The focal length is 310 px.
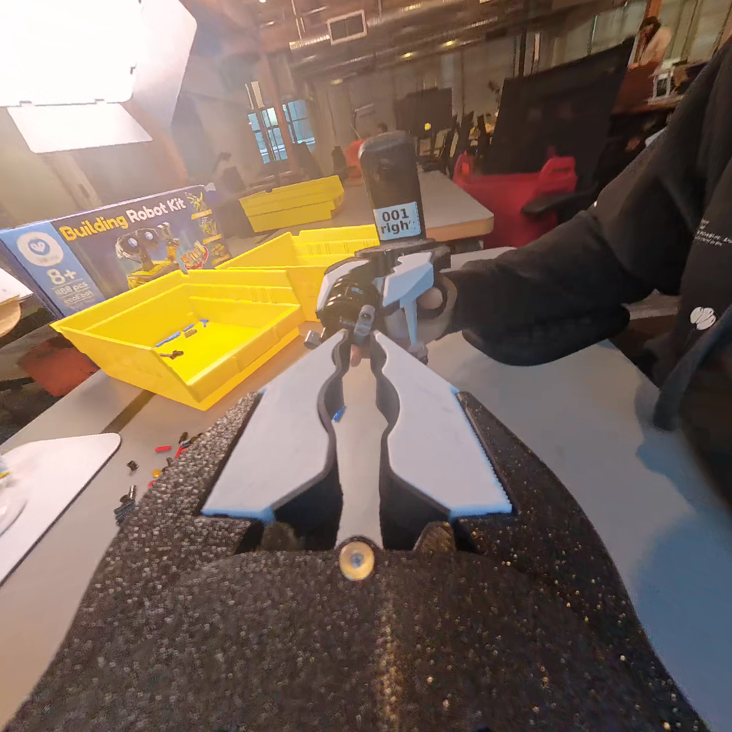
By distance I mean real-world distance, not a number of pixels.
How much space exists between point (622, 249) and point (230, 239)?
3.256 feet

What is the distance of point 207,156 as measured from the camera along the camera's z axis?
628 mm

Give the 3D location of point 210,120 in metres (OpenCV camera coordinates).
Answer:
(-1.377, -2.170, 2.716)

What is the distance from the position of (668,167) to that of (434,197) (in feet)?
2.424

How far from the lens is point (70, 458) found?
34.9cm

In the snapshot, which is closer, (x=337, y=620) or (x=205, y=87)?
(x=337, y=620)

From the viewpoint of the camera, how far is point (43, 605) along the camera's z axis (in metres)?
0.225

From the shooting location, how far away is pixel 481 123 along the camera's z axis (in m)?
3.971

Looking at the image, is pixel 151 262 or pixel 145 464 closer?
pixel 145 464

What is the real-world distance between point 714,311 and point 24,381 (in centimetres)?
292.2

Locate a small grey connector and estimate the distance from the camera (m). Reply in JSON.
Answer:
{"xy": [365, 317], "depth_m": 0.149}

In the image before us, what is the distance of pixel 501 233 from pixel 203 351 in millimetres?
959

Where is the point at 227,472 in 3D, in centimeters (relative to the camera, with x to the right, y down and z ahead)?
(-3.2, 2.5, 7.1)

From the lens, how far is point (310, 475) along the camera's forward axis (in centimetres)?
7.0

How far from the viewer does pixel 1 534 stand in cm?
27.9

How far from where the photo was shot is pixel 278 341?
1.423ft

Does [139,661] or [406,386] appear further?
[406,386]

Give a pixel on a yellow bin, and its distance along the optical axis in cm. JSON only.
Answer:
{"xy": [198, 382], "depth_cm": 34.2}

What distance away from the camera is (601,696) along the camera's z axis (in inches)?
1.54
